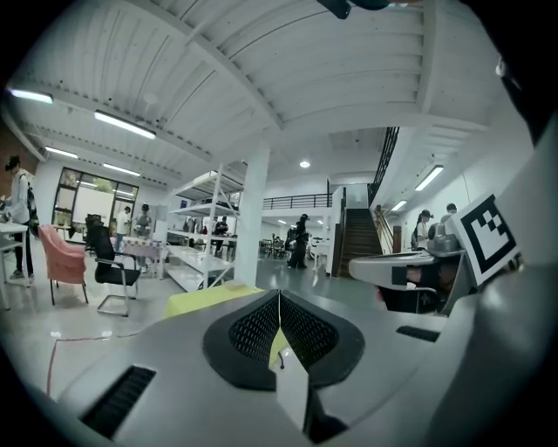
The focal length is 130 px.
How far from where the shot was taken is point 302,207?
7.347m

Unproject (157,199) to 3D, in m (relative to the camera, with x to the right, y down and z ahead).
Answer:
(-4.822, -0.996, 4.152)

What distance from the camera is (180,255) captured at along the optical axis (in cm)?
198.8

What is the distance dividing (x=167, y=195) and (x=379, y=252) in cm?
777.3

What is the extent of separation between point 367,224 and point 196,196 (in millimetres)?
5568

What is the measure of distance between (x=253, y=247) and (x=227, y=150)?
84.83 inches

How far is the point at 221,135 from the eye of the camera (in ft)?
7.046

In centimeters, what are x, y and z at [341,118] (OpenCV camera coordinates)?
(86.3, -143.9, 139.7)

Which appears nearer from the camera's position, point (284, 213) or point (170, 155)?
point (170, 155)

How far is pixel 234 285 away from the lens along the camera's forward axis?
0.937 meters

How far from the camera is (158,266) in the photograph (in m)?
2.099

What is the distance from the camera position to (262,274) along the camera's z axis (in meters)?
2.821

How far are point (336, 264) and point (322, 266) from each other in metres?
0.957

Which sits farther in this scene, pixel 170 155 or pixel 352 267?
pixel 170 155

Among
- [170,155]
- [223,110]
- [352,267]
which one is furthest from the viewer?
[170,155]

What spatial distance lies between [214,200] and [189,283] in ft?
5.192

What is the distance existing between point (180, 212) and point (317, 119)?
2903 millimetres

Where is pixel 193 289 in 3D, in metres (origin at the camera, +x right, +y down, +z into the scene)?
(-1.335, 1.030, 1.749)

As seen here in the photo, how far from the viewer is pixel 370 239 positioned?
3.646 metres

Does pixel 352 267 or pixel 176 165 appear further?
pixel 176 165

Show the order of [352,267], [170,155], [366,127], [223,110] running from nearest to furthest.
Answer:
[352,267] < [366,127] < [223,110] < [170,155]

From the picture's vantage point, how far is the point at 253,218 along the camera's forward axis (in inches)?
73.12

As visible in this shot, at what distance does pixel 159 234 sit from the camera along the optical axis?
4283mm
